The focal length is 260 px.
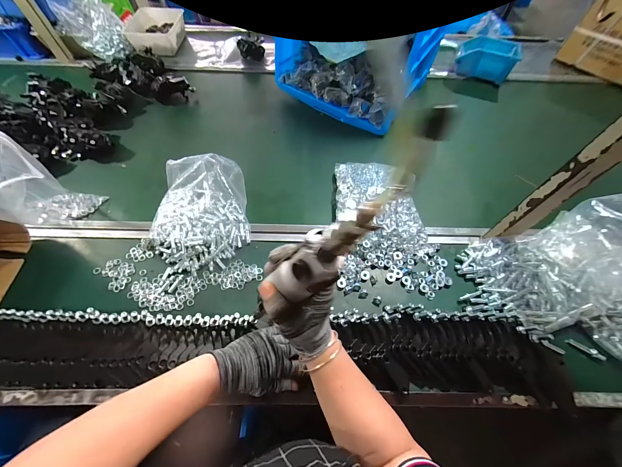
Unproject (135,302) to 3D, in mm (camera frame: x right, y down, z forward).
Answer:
(-318, 125, 474)

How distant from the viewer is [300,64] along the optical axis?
76.0 cm

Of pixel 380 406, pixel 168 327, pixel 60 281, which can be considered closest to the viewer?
pixel 380 406

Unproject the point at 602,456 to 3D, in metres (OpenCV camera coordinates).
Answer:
(0.725, 0.555, 0.649)

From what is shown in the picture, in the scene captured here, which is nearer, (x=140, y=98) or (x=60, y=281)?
(x=60, y=281)

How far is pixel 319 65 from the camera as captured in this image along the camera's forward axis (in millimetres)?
764

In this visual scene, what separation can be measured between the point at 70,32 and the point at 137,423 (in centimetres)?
117.9

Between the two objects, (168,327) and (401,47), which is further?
(401,47)

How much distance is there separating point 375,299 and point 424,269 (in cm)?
12.0

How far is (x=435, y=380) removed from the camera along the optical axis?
0.419 metres

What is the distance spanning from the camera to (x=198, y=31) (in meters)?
1.028

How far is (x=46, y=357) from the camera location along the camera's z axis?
411 millimetres

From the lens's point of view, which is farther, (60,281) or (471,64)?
(471,64)

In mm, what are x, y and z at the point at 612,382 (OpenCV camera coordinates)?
(529, 262, 459)

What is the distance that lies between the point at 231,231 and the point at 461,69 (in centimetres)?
95.7

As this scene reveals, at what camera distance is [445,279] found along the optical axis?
50.9cm

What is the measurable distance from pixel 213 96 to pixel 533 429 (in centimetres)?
136.9

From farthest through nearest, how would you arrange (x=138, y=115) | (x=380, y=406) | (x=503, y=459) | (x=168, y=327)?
(x=503, y=459) > (x=138, y=115) > (x=168, y=327) > (x=380, y=406)

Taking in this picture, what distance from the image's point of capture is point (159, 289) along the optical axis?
48.5cm

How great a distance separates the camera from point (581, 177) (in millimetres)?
365

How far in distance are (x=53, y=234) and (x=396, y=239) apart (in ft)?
2.314

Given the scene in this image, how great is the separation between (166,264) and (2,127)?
55.1cm

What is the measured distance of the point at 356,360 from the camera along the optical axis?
422 mm
